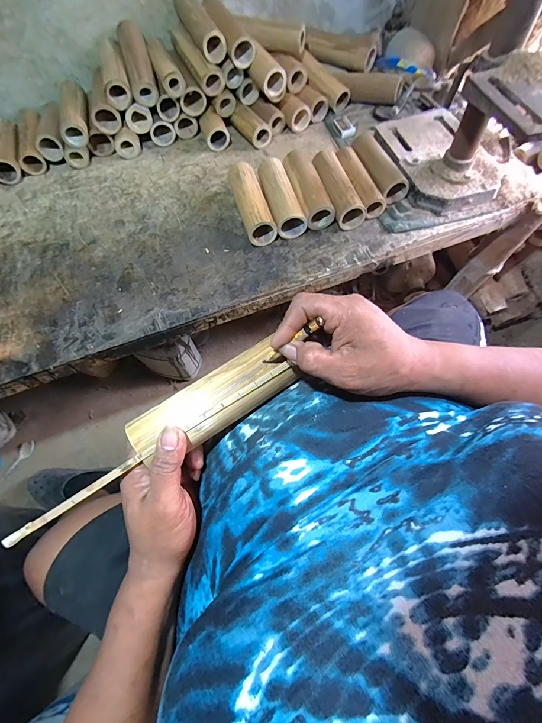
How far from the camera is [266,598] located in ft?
0.681

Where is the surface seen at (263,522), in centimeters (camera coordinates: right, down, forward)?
(-0.6, 12.1, 25.1)

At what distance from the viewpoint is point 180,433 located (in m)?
0.278

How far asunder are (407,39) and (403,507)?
1.093 metres

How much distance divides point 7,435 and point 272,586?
45.58 inches

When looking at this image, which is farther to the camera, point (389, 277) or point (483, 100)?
point (389, 277)

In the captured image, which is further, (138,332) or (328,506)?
(138,332)

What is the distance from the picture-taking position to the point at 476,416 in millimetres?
259

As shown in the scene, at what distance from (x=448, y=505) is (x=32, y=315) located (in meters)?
0.704

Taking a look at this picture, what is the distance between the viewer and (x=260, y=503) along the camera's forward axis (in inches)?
10.28

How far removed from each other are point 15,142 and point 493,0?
3.591 feet

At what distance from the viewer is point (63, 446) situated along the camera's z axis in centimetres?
105.8

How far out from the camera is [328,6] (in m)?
0.833

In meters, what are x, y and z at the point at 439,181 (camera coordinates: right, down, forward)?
(0.325, -0.347, 0.643)

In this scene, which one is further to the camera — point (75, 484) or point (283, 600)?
point (75, 484)

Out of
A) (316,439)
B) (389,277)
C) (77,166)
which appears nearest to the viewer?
(316,439)

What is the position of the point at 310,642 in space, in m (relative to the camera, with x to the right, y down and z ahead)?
(0.021, 0.146, 0.173)

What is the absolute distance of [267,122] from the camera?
2.574 ft

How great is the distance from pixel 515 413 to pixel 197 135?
2.941 feet

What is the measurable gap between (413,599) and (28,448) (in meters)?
1.232

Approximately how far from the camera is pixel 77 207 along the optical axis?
720 millimetres

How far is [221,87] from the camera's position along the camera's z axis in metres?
0.739

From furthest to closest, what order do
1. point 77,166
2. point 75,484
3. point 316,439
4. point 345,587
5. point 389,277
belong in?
point 389,277 → point 75,484 → point 77,166 → point 316,439 → point 345,587
